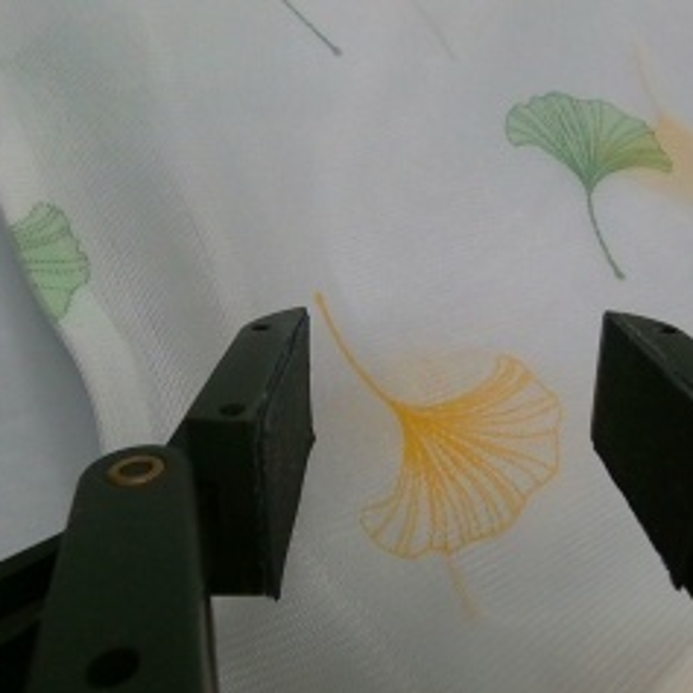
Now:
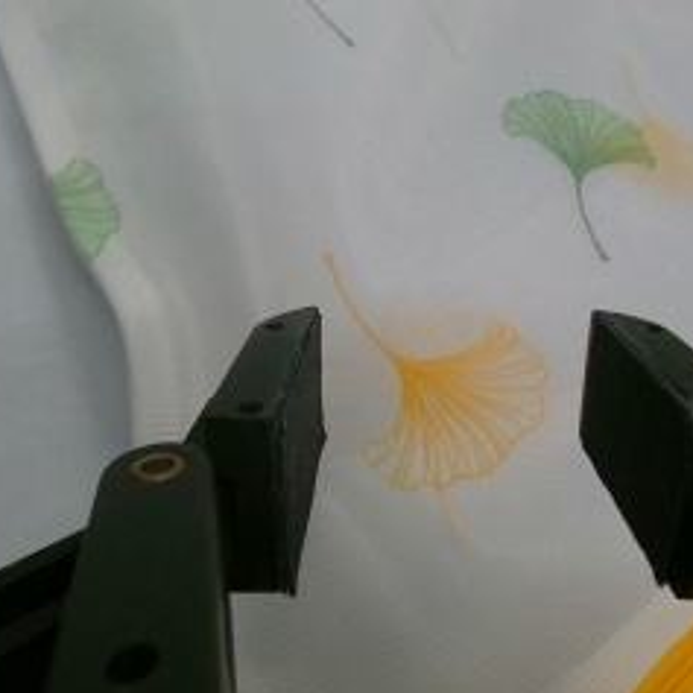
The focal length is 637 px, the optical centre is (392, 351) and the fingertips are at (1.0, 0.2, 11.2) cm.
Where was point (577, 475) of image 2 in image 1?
[601, 526]
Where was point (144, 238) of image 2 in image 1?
[114, 279]
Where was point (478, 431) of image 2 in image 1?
[487, 484]
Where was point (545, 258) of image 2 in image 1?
[556, 280]
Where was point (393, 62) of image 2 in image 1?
[384, 71]
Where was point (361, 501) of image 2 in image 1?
[358, 576]
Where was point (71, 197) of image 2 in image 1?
[35, 248]
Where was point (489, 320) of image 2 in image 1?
[497, 355]
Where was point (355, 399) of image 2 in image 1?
[351, 456]
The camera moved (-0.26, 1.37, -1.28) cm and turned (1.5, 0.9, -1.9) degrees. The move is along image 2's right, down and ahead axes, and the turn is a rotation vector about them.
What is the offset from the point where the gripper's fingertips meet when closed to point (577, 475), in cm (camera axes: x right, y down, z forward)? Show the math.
In image 1: (601, 526)
Lens distortion: small
Corrected for the turn = (601, 526) rotated by (-1.5, -0.9, 1.9) degrees = (585, 550)
Shift in y = 550 - 475 = 75 px
Pixels from centre = 550 - 351 = 199 px
Depth = (focal length · move down - pixels from centre · move ahead) / shift = (637 · 1.37 - 199 · (-1.28)) / 75 = (872.69 - (-254.72)) / 75 = 1127.41 / 75 = 15.0 cm
Right of the camera = (x - centre x) · depth / focal length = (577 - 392) · 15.0 / 637 = 4.4 cm
Down from the camera = (y - centre y) · depth / focal length = (475 - 351) · 15.0 / 637 = 2.9 cm
From the fingertips = (right, down, depth) - fingertips = (4.4, 2.9, 15.0) - (1.0, 0.2, 11.2) = (3.4, 2.7, 3.8) cm
Between the fingers? no
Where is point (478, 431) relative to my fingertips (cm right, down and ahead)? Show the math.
In image 1: (487, 484)
Lens distortion: small
Corrected for the turn = (487, 484) rotated by (-1.5, -0.9, 1.9) degrees = (473, 504)
Shift in y = 504 - 431 = 73 px
Pixels from centre = 504 - 351 = 153 px
Depth = (focal length · move down - pixels from centre · move ahead) / shift = (637 · 1.37 - 153 · (-1.28)) / 73 = (872.69 - (-195.84)) / 73 = 1068.53 / 73 = 14.6 cm
Right of the camera = (x - centre x) · depth / focal length = (478 - 392) · 14.6 / 637 = 2.0 cm
Down from the camera = (y - centre y) · depth / focal length = (431 - 351) · 14.6 / 637 = 1.8 cm
From the fingertips = (right, down, depth) - fingertips = (2.0, 1.8, 14.6) - (1.0, 0.2, 11.2) = (1.0, 1.6, 3.4) cm
Between the fingers? no
